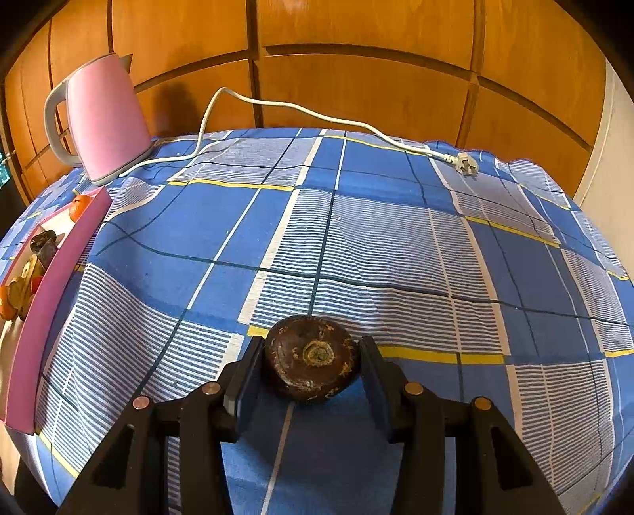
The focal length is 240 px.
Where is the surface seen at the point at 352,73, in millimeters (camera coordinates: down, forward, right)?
(-339, 297, 67)

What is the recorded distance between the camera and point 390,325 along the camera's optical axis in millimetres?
136

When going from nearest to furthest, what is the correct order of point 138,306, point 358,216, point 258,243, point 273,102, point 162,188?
1. point 138,306
2. point 258,243
3. point 358,216
4. point 162,188
5. point 273,102

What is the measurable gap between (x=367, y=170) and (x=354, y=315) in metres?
0.191

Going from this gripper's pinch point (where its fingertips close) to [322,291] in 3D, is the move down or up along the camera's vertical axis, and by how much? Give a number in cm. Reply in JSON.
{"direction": "up", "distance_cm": 2.7}

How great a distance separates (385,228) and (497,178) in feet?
0.943

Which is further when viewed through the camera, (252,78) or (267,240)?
(252,78)

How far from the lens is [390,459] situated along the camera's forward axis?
8.6cm

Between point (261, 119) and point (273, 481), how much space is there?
51.0cm

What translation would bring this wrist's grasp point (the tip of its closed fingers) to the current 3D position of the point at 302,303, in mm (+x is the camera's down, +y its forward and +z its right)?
(-20, 18, -7)

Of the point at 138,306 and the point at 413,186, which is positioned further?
the point at 413,186

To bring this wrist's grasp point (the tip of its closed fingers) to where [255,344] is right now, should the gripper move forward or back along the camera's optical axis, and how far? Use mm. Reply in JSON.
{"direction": "back", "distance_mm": 24}

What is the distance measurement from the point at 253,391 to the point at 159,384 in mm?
64

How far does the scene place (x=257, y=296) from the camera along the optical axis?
150 mm

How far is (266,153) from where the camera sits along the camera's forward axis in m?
0.293

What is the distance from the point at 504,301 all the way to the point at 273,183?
0.792 ft

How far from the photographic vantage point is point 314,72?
12.01 inches

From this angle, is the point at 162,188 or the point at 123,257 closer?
the point at 123,257

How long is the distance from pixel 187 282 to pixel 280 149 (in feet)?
0.766

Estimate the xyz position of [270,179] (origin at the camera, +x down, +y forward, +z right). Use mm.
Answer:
(-105, 245, -46)

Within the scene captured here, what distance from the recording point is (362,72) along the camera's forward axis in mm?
292

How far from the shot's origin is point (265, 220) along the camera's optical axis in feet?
0.657

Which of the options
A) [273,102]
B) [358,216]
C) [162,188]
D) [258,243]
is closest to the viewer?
[258,243]

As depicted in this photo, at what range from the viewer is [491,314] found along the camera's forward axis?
138mm

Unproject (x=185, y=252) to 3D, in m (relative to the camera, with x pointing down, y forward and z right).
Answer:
(-0.019, 0.174, -0.101)

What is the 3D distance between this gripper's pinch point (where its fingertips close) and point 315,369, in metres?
0.033

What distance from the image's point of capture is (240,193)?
229mm
